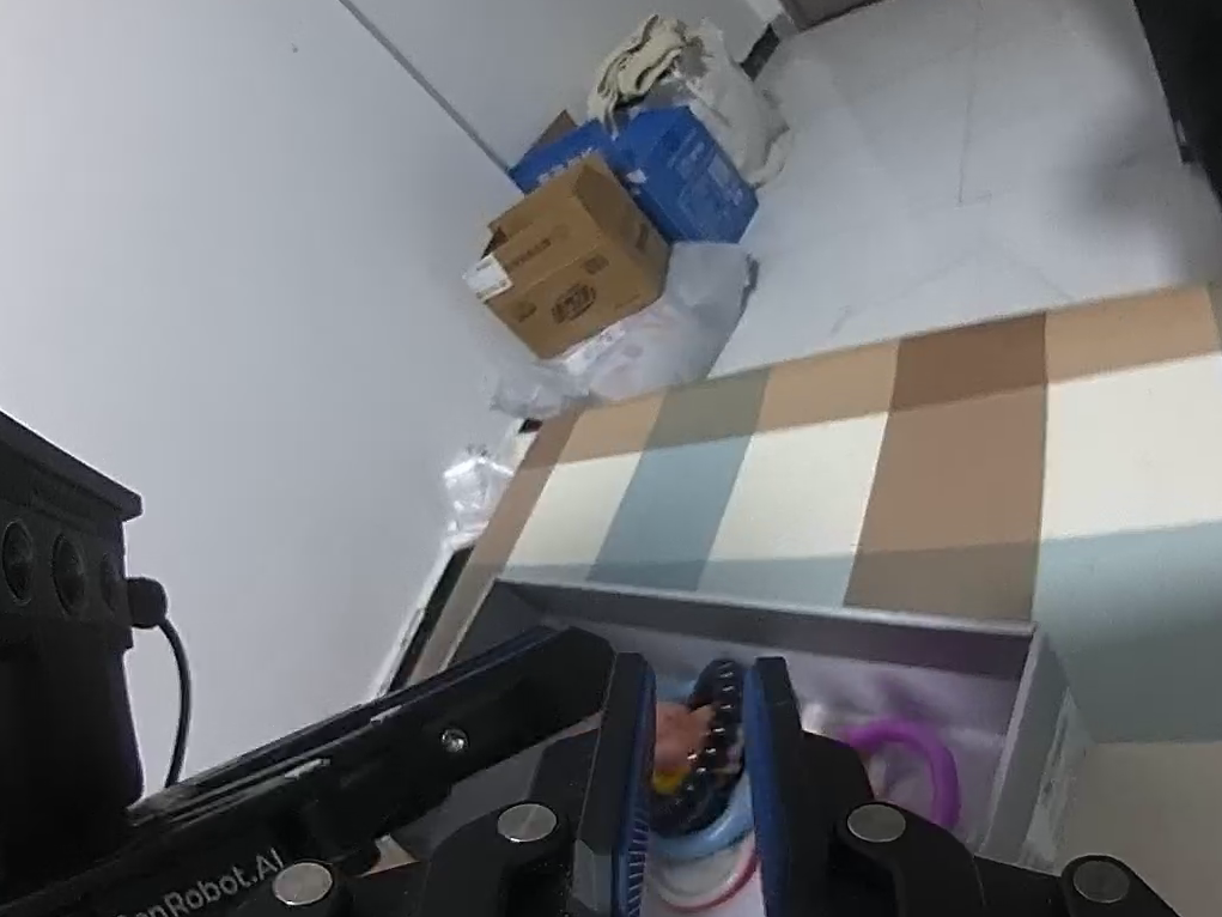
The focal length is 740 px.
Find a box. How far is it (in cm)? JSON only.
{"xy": [573, 257], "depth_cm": 110.7}
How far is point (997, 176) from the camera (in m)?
1.064
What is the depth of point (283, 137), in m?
0.953
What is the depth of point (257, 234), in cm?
92.9
